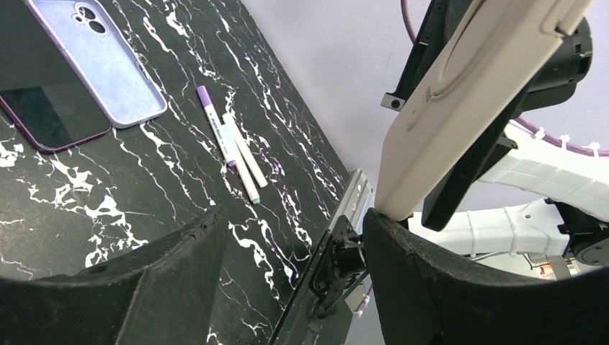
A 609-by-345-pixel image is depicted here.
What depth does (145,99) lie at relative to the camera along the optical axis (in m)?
0.363

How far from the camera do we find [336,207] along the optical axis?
2.103ft

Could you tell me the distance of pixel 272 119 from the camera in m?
0.572

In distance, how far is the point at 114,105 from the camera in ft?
1.075

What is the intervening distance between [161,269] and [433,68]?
5.15 inches

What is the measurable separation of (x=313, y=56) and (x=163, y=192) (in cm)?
48.0

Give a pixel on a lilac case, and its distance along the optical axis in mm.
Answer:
(107,64), 340 mm

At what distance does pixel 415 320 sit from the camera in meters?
0.082

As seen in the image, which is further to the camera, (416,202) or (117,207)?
(117,207)

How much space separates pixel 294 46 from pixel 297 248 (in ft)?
1.472

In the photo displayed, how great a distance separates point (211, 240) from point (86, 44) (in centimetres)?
33.2

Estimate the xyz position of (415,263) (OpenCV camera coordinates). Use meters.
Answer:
(0.030, 0.024, 0.083)

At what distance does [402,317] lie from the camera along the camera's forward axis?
0.092 metres

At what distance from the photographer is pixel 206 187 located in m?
0.392

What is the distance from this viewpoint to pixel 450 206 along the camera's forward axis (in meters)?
0.124

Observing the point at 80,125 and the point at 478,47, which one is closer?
the point at 478,47

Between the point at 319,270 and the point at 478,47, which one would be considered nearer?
the point at 478,47

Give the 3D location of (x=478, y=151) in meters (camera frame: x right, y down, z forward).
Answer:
(0.065, -0.008, 0.116)
